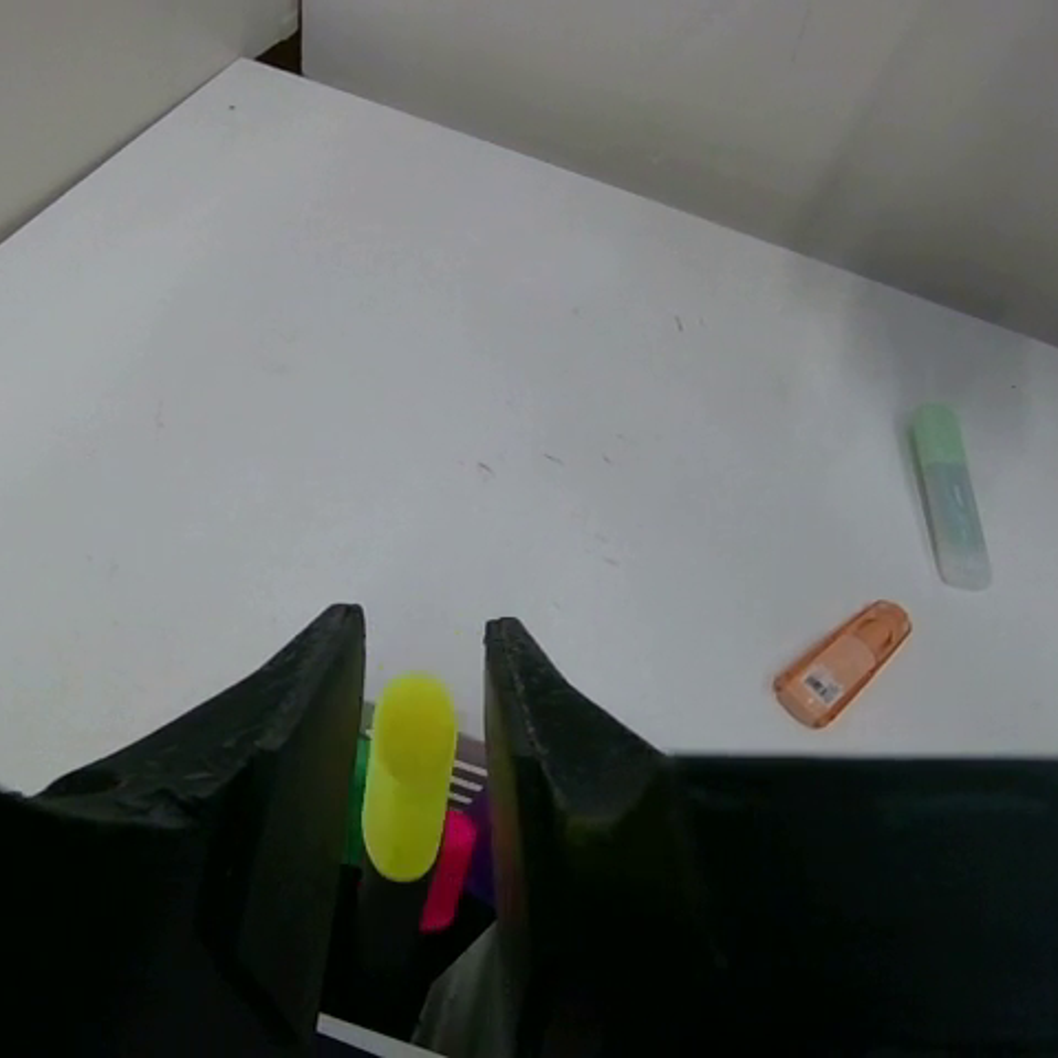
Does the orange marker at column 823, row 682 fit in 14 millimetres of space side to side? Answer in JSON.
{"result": false}
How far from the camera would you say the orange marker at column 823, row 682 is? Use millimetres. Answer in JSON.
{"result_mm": 372}
